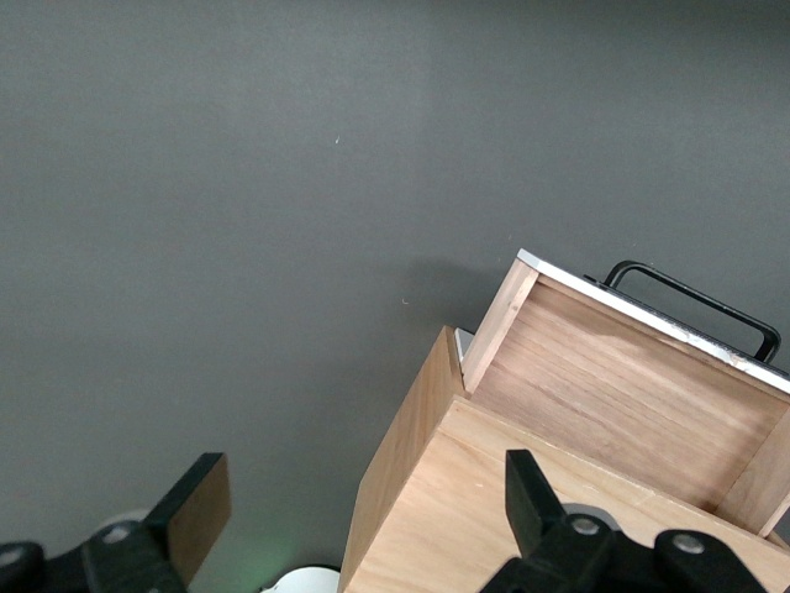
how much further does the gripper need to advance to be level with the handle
Roughly 26.2cm.
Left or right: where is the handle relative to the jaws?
The answer is right.
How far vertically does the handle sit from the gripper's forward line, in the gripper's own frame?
About 0.6cm up.
